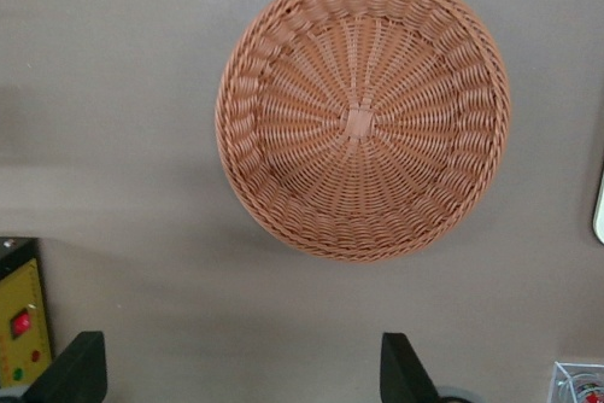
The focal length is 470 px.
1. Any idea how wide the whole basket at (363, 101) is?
11.5 inches
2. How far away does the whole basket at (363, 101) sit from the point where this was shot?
19.9 inches
